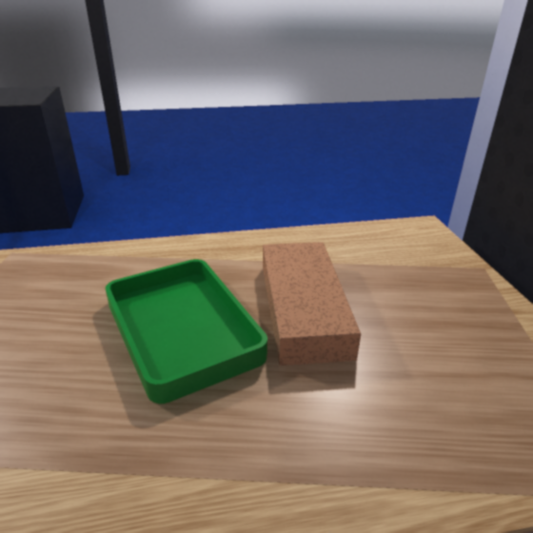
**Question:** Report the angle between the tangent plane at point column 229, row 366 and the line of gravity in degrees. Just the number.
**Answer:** 0

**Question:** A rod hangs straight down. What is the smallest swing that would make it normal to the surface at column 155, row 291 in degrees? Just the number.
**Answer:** 0

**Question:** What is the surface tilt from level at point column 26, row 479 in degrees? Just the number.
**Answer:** 0

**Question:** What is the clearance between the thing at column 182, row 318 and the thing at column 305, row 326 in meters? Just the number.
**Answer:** 0.01

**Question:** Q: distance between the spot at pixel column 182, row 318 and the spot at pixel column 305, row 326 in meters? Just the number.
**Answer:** 0.15

